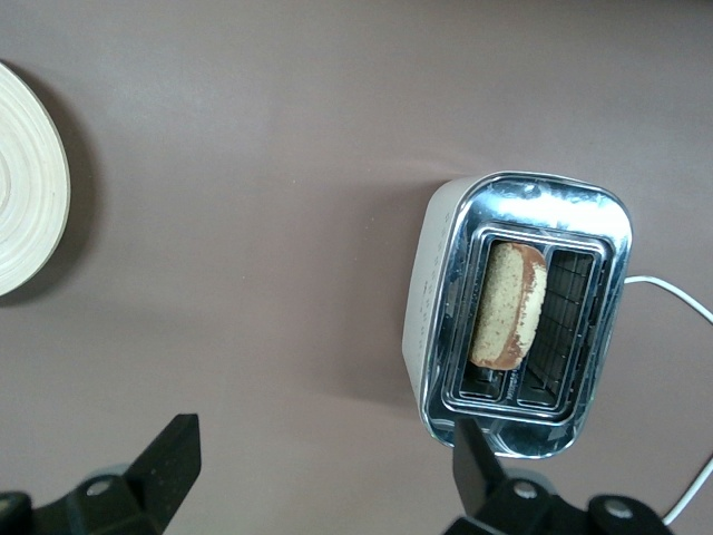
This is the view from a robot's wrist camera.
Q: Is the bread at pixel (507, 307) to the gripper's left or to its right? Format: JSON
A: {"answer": "right"}
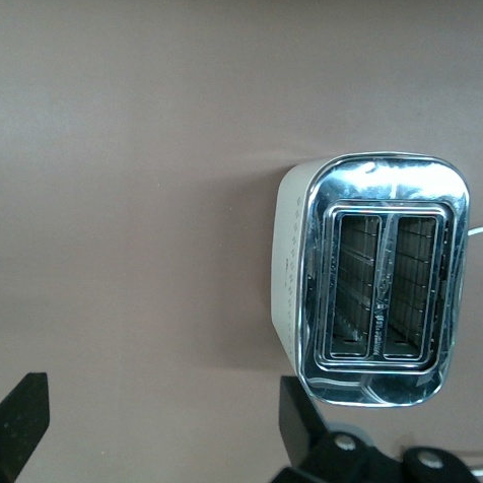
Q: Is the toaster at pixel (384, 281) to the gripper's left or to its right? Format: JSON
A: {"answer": "right"}
